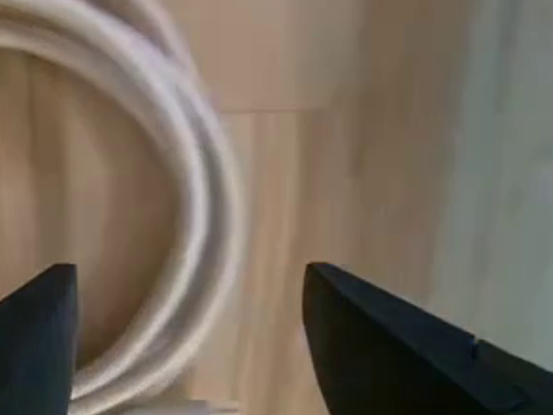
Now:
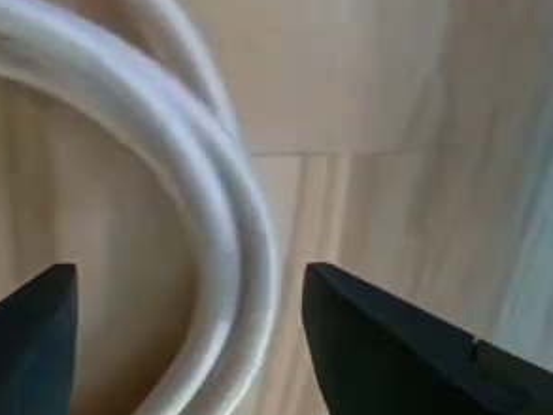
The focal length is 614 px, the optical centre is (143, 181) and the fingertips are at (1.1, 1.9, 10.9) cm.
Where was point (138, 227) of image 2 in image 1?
[131, 174]
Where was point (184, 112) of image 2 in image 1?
[164, 75]
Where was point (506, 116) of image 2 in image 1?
[415, 77]
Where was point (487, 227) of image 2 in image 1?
[413, 171]
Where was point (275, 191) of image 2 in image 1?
[236, 142]
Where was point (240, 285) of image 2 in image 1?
[210, 219]
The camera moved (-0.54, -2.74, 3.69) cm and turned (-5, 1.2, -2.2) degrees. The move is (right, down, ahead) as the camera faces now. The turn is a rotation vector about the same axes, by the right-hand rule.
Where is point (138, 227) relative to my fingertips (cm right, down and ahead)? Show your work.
Same point in image 1: (131, 174)
Lens distortion: small
Without the rotation = (131, 174) rotated by (5, -1.2, 2.2) degrees = (119, 120)
Shift in y = 120 - 227 = -107 px
Pixels from centre = 120 - 181 = -61 px
Depth = (focal length · move down - pixels from centre · move ahead) / shift = (614 · (-2.74) - (-61) · 3.69) / (-107) = (-1682.36 - (-225.09)) / (-107) = -1457.27 / (-107) = 13.6 cm
Right of the camera = (x - centre x) · depth / focal length = (138 - 143) · 13.6 / 614 = -0.1 cm
Down from the camera = (y - centre y) · depth / focal length = (227 - 181) · 13.6 / 614 = 1.0 cm
Offset = (right, down, depth) - fingertips = (-0.1, 1.0, 13.6) - (1.1, 1.9, 10.9) = (-1.2, -0.9, 2.7) cm
Between the fingers? no
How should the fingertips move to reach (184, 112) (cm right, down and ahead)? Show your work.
Same point in image 1: (164, 75)
Lens distortion: small
Without the rotation = (164, 75) rotated by (5, -1.2, 2.2) degrees = (157, 20)
Shift in y = 20 - 112 = -92 px
Pixels from centre = 20 - 181 = -161 px
Depth = (focal length · move down - pixels from centre · move ahead) / shift = (614 · (-2.74) - (-161) · 3.69) / (-92) = (-1682.36 - (-594.09)) / (-92) = -1088.27 / (-92) = 11.8 cm
Right of the camera = (x - centre x) · depth / focal length = (184 - 143) · 11.8 / 614 = 0.8 cm
Down from the camera = (y - centre y) · depth / focal length = (112 - 181) · 11.8 / 614 = -1.3 cm
Offset = (right, down, depth) - fingertips = (0.8, -1.3, 11.8) - (1.1, 1.9, 10.9) = (-0.3, -3.2, 0.9) cm
Between the fingers? no
